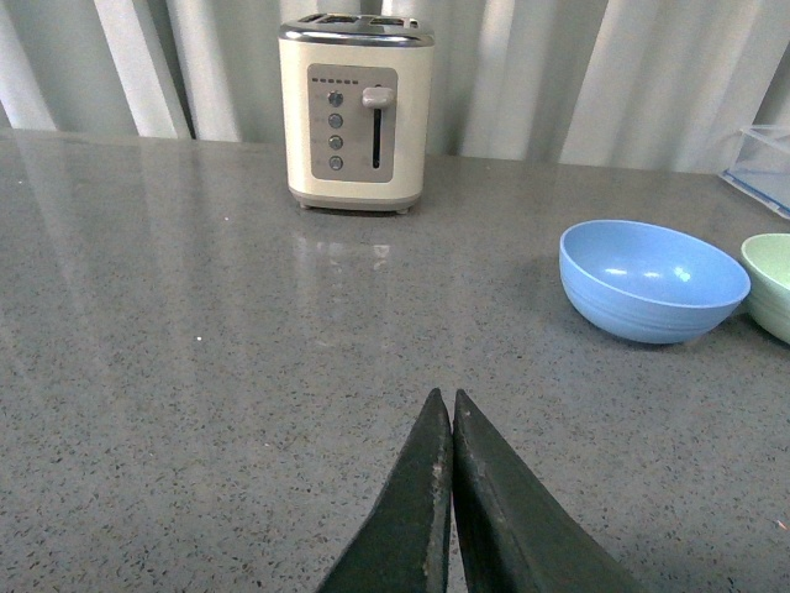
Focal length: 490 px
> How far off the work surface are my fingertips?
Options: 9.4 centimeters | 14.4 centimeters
14.4 centimeters
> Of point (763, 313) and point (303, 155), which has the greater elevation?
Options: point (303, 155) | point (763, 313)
point (303, 155)
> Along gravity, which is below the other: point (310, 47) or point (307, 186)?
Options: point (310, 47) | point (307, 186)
point (307, 186)
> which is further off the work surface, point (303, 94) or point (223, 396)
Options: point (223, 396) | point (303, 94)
point (303, 94)
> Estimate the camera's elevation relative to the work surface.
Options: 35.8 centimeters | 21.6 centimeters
21.6 centimeters
